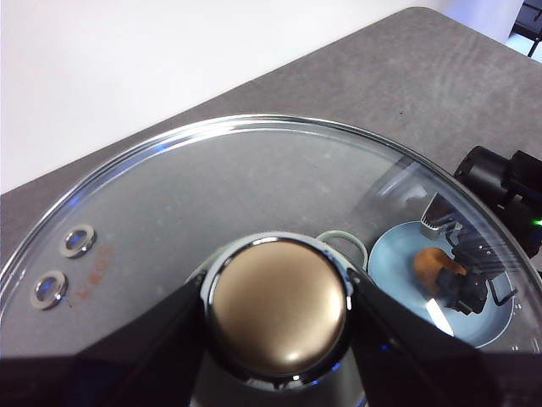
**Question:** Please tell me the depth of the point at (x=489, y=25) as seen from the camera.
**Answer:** 128.3 cm

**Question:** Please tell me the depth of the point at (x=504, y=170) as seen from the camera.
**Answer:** 40.7 cm

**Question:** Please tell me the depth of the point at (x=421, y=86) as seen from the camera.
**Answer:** 85.4 cm

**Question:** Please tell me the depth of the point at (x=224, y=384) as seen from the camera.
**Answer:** 11.2 cm

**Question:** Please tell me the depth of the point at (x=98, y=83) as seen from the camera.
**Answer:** 68.8 cm

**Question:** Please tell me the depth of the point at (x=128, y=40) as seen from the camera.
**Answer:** 66.8 cm

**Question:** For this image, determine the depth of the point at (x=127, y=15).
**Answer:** 64.0 cm

